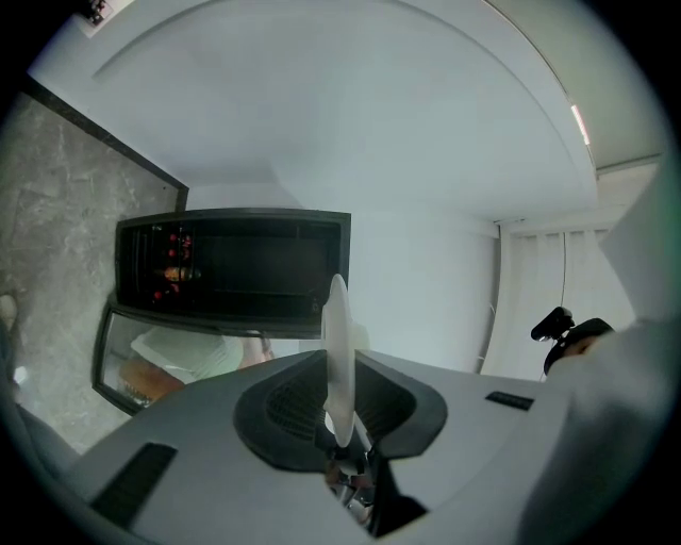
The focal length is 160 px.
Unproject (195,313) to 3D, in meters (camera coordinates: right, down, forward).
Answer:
(-0.455, 0.126, 0.393)

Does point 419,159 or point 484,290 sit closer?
point 419,159

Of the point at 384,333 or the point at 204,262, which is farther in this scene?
the point at 384,333

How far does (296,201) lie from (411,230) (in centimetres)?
75.6

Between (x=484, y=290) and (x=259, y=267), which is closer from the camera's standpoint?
(x=259, y=267)

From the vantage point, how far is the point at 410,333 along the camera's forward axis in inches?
42.45

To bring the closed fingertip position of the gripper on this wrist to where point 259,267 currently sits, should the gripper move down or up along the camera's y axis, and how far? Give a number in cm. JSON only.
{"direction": "up", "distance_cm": 7.9}

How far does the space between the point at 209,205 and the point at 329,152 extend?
76.1 centimetres

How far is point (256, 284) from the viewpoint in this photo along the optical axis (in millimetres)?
724

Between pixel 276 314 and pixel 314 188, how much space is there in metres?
0.74

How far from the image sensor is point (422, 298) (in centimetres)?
107.4

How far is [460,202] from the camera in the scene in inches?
35.77

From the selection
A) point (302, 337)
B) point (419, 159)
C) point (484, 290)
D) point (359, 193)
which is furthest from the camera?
point (484, 290)

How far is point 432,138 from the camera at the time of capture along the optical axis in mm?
429

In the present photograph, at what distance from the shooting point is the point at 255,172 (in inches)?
26.87

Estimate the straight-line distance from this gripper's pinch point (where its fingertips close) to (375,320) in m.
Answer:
0.97

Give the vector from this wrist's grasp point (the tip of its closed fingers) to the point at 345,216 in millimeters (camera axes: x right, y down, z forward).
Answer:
(6, -227, 367)

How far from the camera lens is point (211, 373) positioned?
1.398ft

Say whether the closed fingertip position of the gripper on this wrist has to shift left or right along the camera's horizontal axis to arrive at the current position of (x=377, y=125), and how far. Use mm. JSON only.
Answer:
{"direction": "right", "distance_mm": 112}

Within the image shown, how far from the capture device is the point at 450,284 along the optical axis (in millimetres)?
1118

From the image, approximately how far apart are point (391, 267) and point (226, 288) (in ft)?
3.12

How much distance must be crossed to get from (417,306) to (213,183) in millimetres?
1536

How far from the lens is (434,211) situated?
1.03 meters

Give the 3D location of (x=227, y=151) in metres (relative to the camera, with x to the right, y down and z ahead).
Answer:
(-0.469, -0.503, 0.486)

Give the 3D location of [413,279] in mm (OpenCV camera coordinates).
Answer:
(498, 43, 1045)

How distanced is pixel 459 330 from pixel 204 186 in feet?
7.14

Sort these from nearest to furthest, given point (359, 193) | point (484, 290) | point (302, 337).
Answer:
point (302, 337), point (359, 193), point (484, 290)
